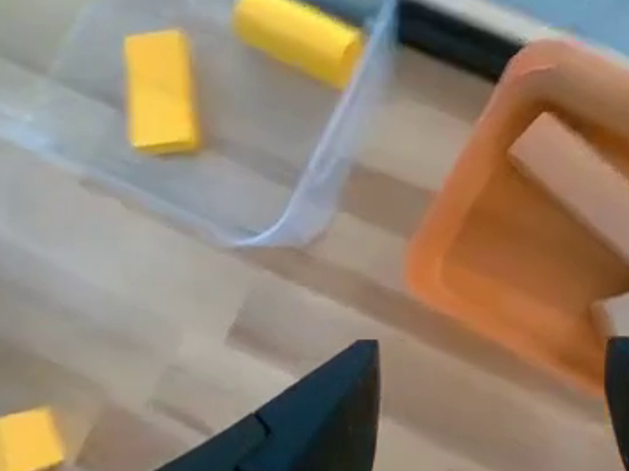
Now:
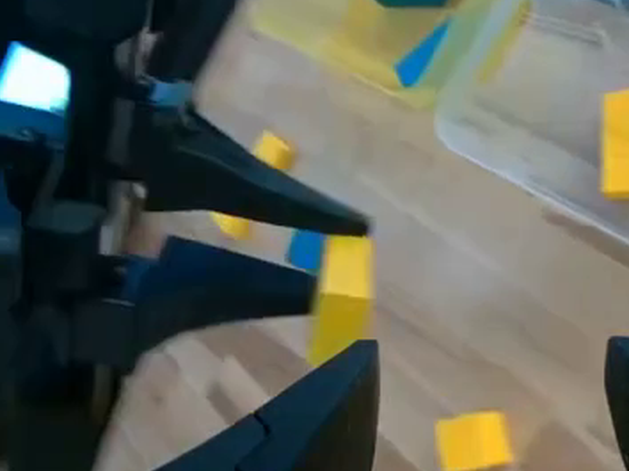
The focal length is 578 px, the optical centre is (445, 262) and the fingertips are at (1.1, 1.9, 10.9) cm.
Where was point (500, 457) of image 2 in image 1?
[50, 457]
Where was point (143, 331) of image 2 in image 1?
out of view
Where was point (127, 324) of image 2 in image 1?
out of view
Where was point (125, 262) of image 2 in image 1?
out of view
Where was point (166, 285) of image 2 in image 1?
out of view
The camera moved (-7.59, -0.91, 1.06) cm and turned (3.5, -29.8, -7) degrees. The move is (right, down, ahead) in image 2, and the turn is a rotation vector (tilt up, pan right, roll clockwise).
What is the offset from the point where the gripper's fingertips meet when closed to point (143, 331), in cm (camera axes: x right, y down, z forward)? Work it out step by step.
Same point in image 1: out of view, so can't triangulate
Depth ≈ 19.0 cm
Right of the camera = (x - centre x) · depth / focal length = (143 - 445) · 19.0 / 578 = -9.9 cm
Down from the camera = (y - centre y) · depth / focal length = (331 - 262) · 19.0 / 578 = 2.3 cm
Offset = (right, down, depth) - fingertips = (-9.9, 2.3, 19.0) - (1.1, 1.9, 10.9) = (-11.0, 0.4, 8.1) cm
If I closed now, would that point be between the fingertips? no
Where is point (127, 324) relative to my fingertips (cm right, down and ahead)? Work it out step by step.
Same point in image 1: out of view, so can't triangulate
Depth ≈ 18.5 cm
Right of the camera = (x - centre x) · depth / focal length = (127 - 445) · 18.5 / 578 = -10.2 cm
Down from the camera = (y - centre y) · depth / focal length = (324 - 262) · 18.5 / 578 = 2.0 cm
Offset = (right, down, depth) - fingertips = (-10.2, 2.0, 18.5) - (1.1, 1.9, 10.9) = (-11.3, 0.1, 7.6) cm
If I closed now, would that point be between the fingertips? no
